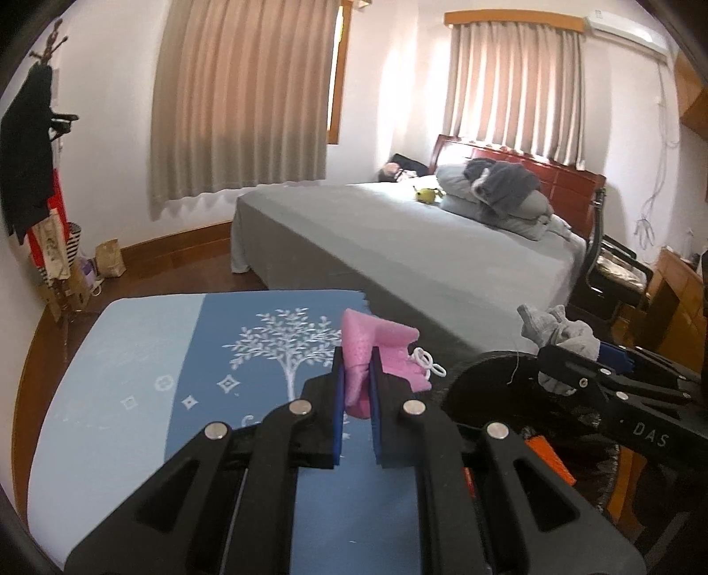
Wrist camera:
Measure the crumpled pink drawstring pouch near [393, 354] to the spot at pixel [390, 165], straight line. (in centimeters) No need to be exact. About 305 centimeters
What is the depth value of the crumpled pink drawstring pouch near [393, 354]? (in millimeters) About 143 millimeters
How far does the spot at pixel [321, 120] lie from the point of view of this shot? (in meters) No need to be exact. About 2.07 meters
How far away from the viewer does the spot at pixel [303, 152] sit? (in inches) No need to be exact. About 84 inches
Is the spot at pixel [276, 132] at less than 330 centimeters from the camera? Yep
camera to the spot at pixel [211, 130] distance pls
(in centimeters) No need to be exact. About 154 centimeters
